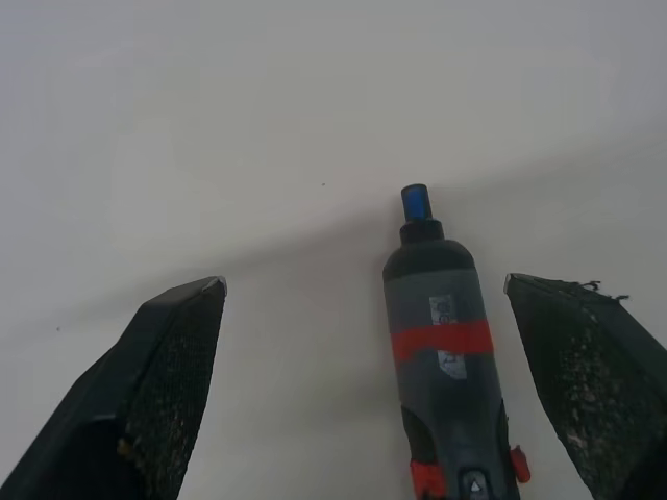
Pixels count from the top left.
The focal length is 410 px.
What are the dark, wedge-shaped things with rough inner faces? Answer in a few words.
The gripper's fingers
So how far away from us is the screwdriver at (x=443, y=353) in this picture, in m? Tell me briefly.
0.132 m.
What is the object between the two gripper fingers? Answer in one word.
Screwdriver
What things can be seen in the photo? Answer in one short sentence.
A grey and black electric screwdriver with red tape lies on a white surface between two dark gripper fingers.
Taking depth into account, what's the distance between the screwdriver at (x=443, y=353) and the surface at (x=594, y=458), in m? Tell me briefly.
About 0.063 m, straight-line.
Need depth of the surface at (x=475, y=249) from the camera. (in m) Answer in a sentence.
Its depth is about 0.160 m.
